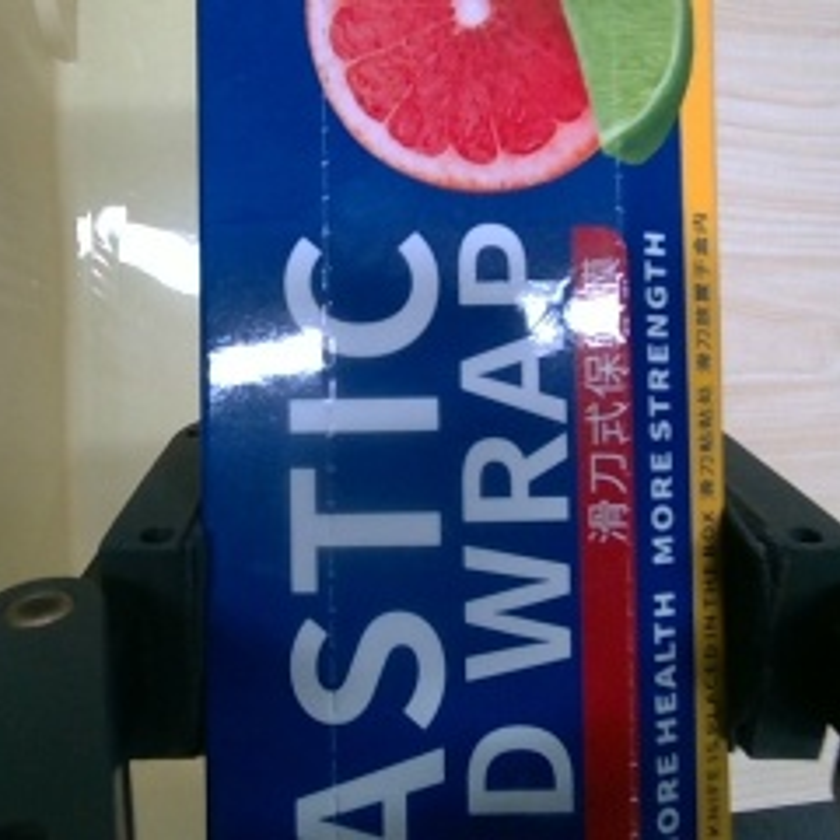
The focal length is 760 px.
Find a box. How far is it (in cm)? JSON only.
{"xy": [463, 428], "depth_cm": 7.8}
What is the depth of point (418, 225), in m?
0.078
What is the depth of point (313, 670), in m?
0.077
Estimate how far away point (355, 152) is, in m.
0.078
